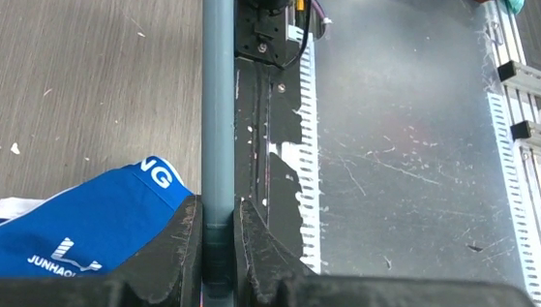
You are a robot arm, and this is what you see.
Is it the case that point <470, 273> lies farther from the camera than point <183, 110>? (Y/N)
Y

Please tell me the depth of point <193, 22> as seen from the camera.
49.5 cm

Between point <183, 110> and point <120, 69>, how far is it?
7.9 cm

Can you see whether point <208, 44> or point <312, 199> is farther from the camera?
Point <312, 199>

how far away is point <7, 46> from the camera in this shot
37.8 cm

